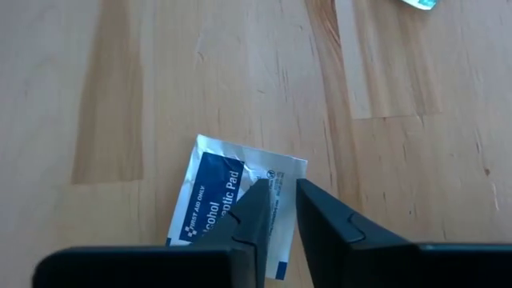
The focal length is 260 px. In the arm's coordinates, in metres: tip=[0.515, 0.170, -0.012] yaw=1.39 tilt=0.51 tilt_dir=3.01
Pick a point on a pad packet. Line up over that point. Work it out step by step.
Pad packet: pixel (214, 186)
Where the gripper would land: (283, 189)
Offset right in the image ≈ -0.027 m
Offset up in the image ≈ 0.001 m
Image right, in the arm's axes = (cos(yaw), sin(yaw)) = (cos(1.39), sin(1.39)) = (0.180, 0.984)
Image up, in the arm's axes = (-sin(yaw), cos(yaw)) = (-0.984, 0.180)
Move = offset right × image right + offset up × image up = -0.027 × (0.180, 0.984) + 0.001 × (-0.984, 0.180) = (-0.006, -0.026) m
New position = tip + move = (0.515, 0.170) + (-0.006, -0.026) = (0.509, 0.144) m
Distance to move = √((-0.006)² + (-0.026)²) = 0.027 m
Lined up already (within 0.02 m)? 0.027 ≥ 0.02, so no
